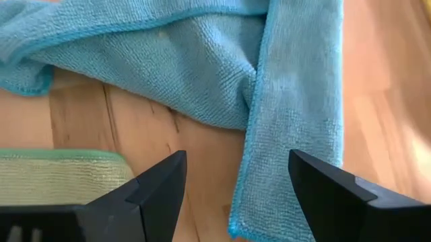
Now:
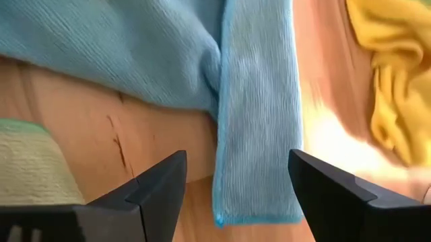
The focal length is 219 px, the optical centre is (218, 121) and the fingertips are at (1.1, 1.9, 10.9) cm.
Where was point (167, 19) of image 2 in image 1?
[212, 51]
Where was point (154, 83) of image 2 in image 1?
[200, 103]
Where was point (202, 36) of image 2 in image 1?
[241, 64]
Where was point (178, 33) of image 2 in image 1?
[220, 62]
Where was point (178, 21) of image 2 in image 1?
[220, 52]
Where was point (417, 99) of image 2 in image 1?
out of view
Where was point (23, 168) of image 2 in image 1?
[108, 187]
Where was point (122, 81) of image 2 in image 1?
[176, 101]
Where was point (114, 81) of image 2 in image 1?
[170, 102]
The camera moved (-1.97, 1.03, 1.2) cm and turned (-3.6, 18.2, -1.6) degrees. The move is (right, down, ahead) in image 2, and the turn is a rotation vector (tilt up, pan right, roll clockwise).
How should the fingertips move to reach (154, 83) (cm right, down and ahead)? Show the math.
Match in image 1: (200, 103)
Lens distortion: small
Without the rotation = (200, 103) rotated by (3.6, -18.2, 1.6) degrees = (126, 85)
Shift in x = 126 - 154 = -28 px
Pixels from centre = 126 - 218 = -92 px
Depth = (focal length * move right - pixels from centre * move ahead) / shift = (219 * (-1.97) - (-92) * 1.2) / (-28) = (-431.43 - (-110.4)) / (-28) = -321.03 / (-28) = 11.5 cm
Right of the camera = (x - centre x) * depth / focal length = (154 - 218) * 11.5 / 219 = -3.4 cm
Down from the camera = (y - centre y) * depth / focal length = (83 - 121) * 11.5 / 219 = -2.0 cm
Offset = (right, down, depth) - fingertips = (-3.4, -2.0, 11.5) - (1.1, 1.9, 10.9) = (-4.5, -3.9, 0.6) cm
Would the fingertips close on that exact spot? no
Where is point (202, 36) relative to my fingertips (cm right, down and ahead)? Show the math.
Match in image 1: (241, 64)
Lens distortion: small
Without the rotation = (241, 64) rotated by (3.6, -18.2, 1.6) degrees = (172, 48)
Shift in x = 172 - 202 = -30 px
Pixels from centre = 172 - 218 = -46 px
Depth = (focal length * move right - pixels from centre * move ahead) / shift = (219 * (-1.97) - (-46) * 1.2) / (-30) = (-431.43 - (-55.2)) / (-30) = -376.23 / (-30) = 12.5 cm
Right of the camera = (x - centre x) * depth / focal length = (202 - 218) * 12.5 / 219 = -0.9 cm
Down from the camera = (y - centre y) * depth / focal length = (36 - 121) * 12.5 / 219 = -4.9 cm
Offset = (right, down, depth) - fingertips = (-0.9, -4.9, 12.5) - (1.1, 1.9, 10.9) = (-2.0, -6.8, 1.6) cm
Would the fingertips close on that exact spot? no
